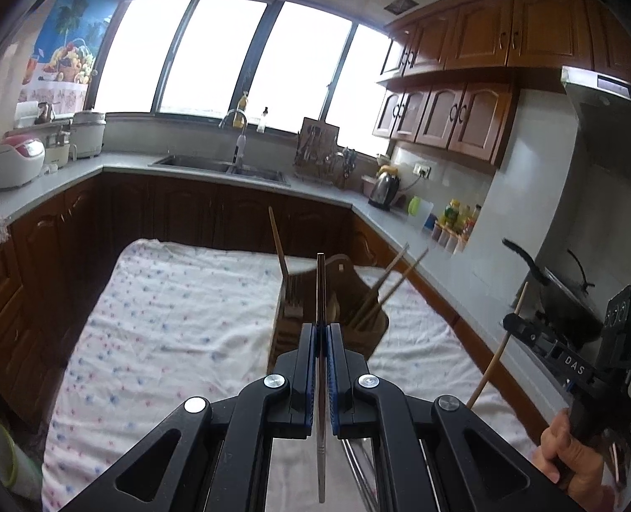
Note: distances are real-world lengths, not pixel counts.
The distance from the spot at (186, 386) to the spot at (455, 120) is 144 cm.
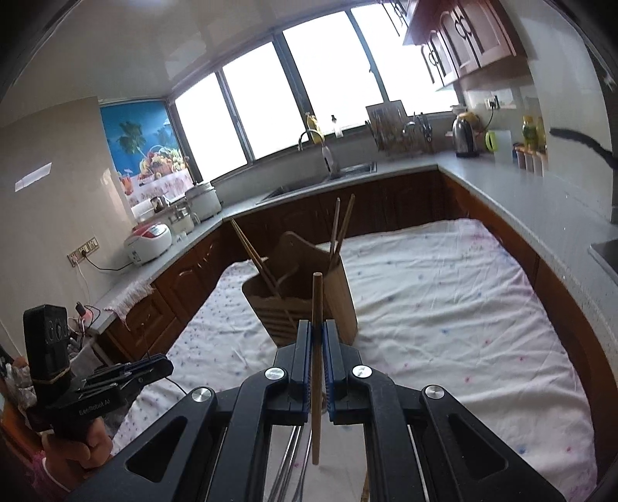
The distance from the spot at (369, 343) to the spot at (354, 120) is 187 cm.
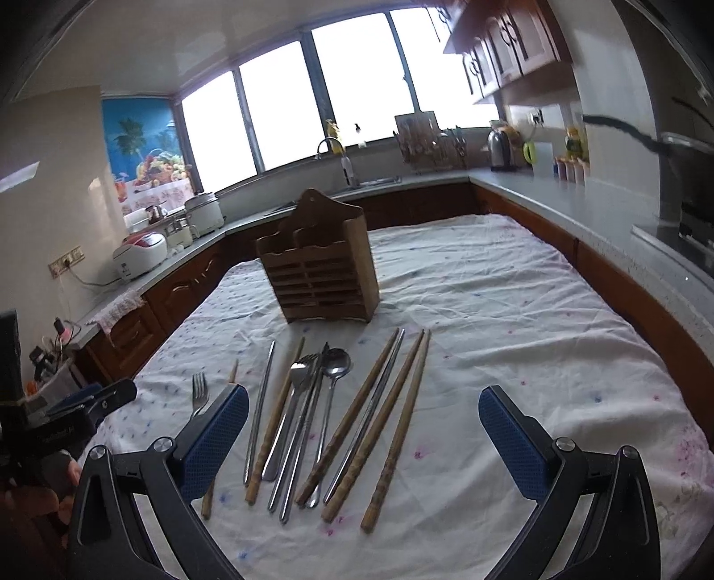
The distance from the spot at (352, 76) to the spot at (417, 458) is 229 cm.
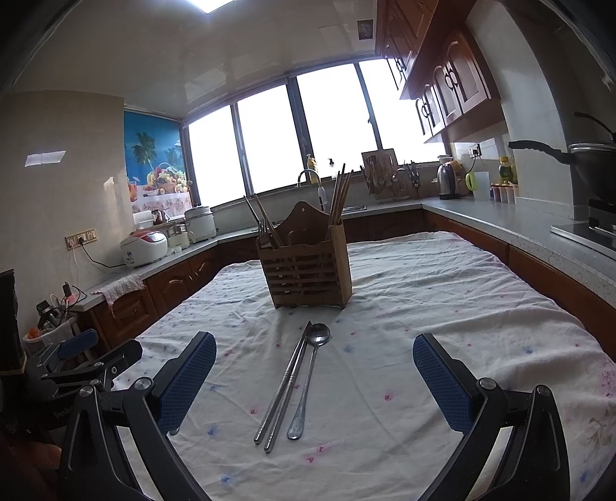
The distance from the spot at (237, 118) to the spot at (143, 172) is 110 cm.
